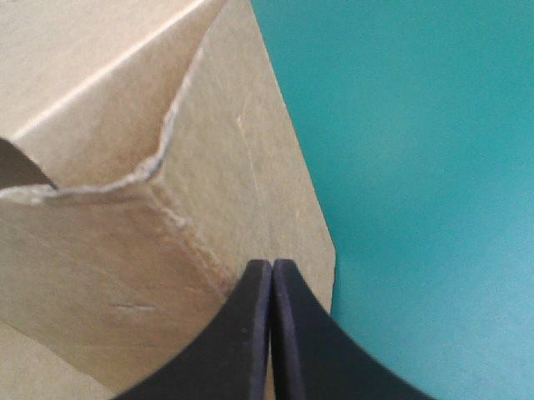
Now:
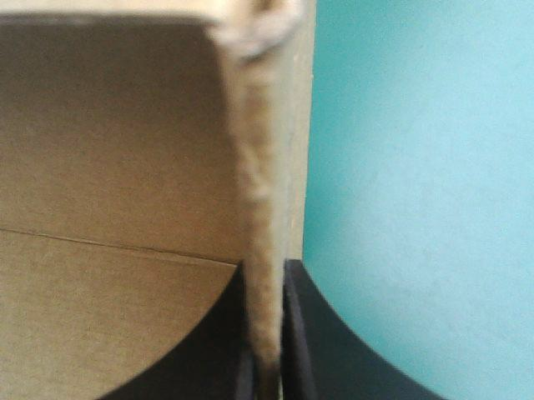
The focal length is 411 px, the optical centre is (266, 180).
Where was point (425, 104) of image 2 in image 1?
[510, 217]
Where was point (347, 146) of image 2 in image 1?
[418, 239]
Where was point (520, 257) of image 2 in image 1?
out of view
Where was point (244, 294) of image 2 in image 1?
on the gripper
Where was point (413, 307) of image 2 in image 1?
out of view
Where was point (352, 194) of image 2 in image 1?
[410, 287]
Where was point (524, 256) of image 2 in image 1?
out of view
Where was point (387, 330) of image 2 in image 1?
out of view
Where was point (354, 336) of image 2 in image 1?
on the gripper
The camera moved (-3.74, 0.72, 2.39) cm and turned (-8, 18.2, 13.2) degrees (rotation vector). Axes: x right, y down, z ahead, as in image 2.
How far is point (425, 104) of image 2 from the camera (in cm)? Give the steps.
In image 1: (510, 217)
Lens distortion: small
Corrected for the turn = (510, 217) rotated by (8, -18.2, -13.2) degrees = (354, 122)
Parallax in x = 354 - 425 = -71 px
Pixels from centre = 354 - 266 = 88 px
Depth = (focal length * move right - pixels from centre * move ahead) / parallax = (411 * (-3.74) - 88 * 2.39) / (-71) = (-1537.14 - 210.32) / (-71) = -1747.46 / (-71) = 24.6 cm
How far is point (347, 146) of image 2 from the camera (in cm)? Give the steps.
In image 1: (418, 239)
Lens distortion: small
Corrected for the turn = (418, 239) rotated by (8, -18.2, -13.2) degrees = (284, 160)
Parallax in x = 284 - 347 = -63 px
Pixels from centre = 284 - 266 = 18 px
Depth = (focal length * move right - pixels from centre * move ahead) / parallax = (411 * (-3.74) - 18 * 2.39) / (-63) = (-1537.14 - 43.02) / (-63) = -1580.16 / (-63) = 25.1 cm
